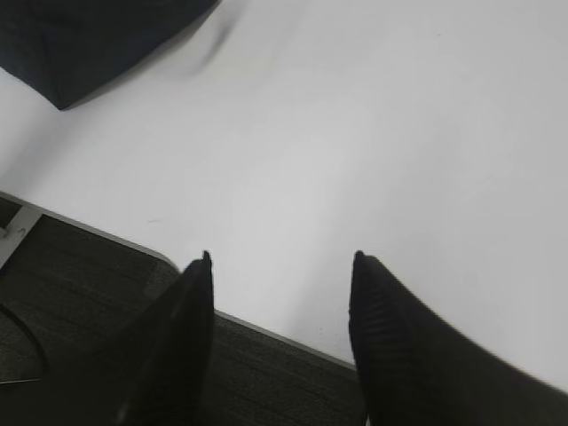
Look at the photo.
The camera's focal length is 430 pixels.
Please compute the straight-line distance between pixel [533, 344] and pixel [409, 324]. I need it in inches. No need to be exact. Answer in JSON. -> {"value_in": 12}
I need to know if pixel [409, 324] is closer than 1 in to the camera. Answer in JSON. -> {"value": false}
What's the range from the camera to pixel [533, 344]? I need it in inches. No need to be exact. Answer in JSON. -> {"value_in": 13}
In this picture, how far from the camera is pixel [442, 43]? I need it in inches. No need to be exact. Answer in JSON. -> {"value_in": 19}
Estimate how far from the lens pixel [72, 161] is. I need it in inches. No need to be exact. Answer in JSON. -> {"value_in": 16}
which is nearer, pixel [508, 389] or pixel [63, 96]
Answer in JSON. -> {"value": "pixel [508, 389]"}
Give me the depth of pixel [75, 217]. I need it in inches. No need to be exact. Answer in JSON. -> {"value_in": 15}
